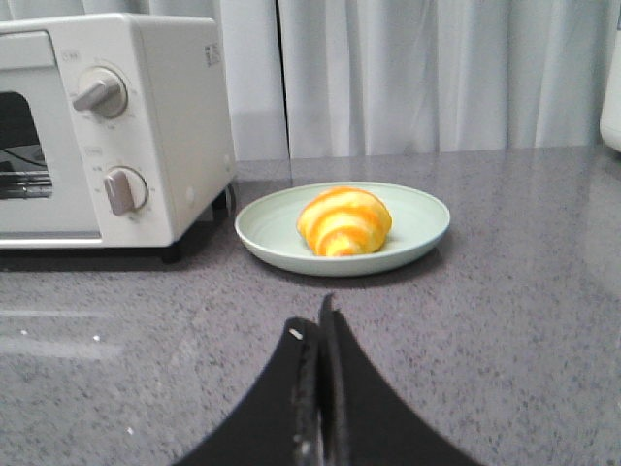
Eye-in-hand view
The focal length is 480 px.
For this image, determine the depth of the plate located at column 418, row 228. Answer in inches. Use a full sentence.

By my estimate, the plate located at column 418, row 228 is 17.7 inches from the camera.

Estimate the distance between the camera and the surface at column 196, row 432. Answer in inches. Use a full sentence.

The surface at column 196, row 432 appears at a camera distance of 9.6 inches.

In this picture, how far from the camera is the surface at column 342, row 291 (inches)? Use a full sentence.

From where the picture was taken, the surface at column 342, row 291 is about 14.4 inches away.

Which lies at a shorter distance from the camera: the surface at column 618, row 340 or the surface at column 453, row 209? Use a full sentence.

Between the surface at column 618, row 340 and the surface at column 453, row 209, the lens is nearest to the surface at column 618, row 340.

